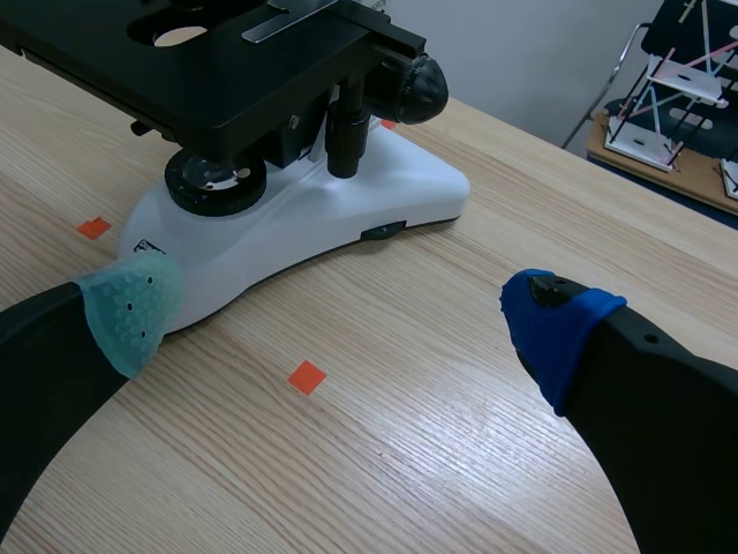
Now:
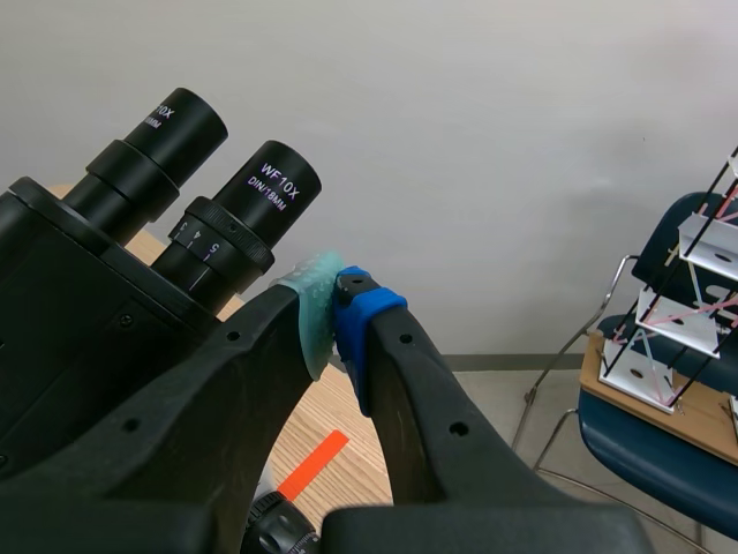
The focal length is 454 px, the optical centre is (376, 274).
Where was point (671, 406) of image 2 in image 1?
[669, 165]
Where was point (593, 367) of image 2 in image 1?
[599, 137]
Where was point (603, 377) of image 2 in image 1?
[609, 144]
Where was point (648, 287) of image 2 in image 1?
[656, 56]
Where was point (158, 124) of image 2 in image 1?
out of view
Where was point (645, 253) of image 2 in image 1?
[658, 17]
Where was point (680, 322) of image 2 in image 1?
[687, 78]
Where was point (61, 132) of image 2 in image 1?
out of view
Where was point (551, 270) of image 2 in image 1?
[557, 61]
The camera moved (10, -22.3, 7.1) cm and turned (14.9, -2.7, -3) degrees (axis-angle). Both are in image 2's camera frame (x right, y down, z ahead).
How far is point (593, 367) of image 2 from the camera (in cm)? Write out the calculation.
Match in image 1: (599, 137)
Lens distortion: small
With the camera's turn undone = (599, 137) rotated by (-14.9, 2.7, 3) degrees = (620, 269)
Shift in y = 269 - 367 = -98 px
Pixels from centre = 269 - 274 = -5 px
Depth = (focal length * move down - pixels from centre * move ahead) / shift = (454 * (-22.3) - (-5) * 7.1) / (-98) = (-10124.2 - (-35.5)) / (-98) = -10088.7 / (-98) = 102.9 cm
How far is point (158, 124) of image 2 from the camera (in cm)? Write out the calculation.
Match in image 1: out of view, so can't triangulate
Depth by eye ≈ 17.8 cm
